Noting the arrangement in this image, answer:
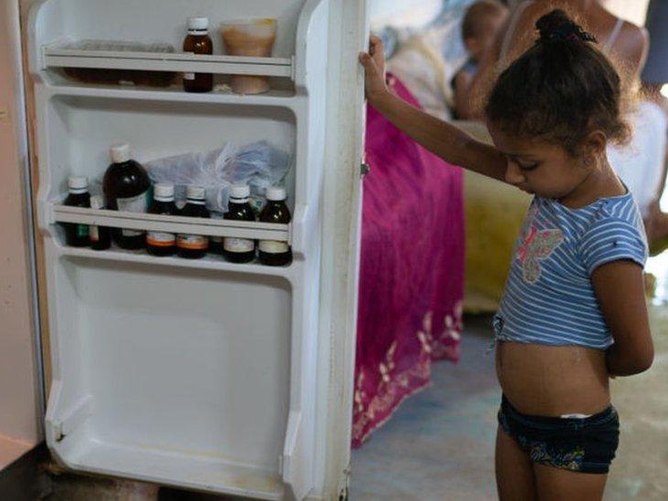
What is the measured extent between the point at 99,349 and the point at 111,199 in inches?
14.5

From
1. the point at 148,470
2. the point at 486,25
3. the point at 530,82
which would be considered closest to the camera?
the point at 530,82

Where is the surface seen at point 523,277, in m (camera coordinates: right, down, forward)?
(0.30, 0.04, 1.40)

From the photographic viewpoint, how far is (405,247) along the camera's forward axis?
2452 mm

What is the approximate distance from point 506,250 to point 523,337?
1.63 m

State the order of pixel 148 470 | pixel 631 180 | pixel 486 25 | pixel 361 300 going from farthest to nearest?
pixel 486 25
pixel 631 180
pixel 361 300
pixel 148 470

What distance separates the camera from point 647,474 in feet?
7.51

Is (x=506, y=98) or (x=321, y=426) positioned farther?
(x=321, y=426)

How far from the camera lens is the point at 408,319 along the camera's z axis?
8.35ft

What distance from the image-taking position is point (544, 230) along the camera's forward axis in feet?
4.48

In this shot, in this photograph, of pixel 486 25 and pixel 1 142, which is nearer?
pixel 1 142

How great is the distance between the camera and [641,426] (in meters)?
2.55

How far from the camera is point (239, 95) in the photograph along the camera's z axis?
1593 millimetres

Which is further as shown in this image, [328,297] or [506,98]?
[328,297]

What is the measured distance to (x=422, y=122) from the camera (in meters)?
1.60

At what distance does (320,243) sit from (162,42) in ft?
1.61

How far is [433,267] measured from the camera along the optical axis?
8.92 feet

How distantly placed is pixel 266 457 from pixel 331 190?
585mm

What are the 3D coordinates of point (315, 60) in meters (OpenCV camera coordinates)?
(-0.03, -0.34, 1.57)

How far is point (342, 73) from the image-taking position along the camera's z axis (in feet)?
5.43

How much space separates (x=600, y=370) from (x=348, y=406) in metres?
0.63

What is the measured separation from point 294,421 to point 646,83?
2.39 metres

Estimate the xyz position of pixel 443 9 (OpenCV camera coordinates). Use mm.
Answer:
(542, -1196, 4385)
